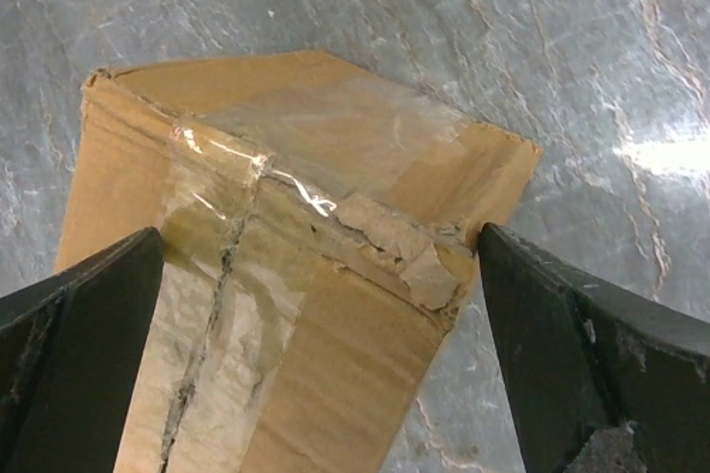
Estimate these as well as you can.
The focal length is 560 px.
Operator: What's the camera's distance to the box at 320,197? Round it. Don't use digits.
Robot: Thirteen centimetres.
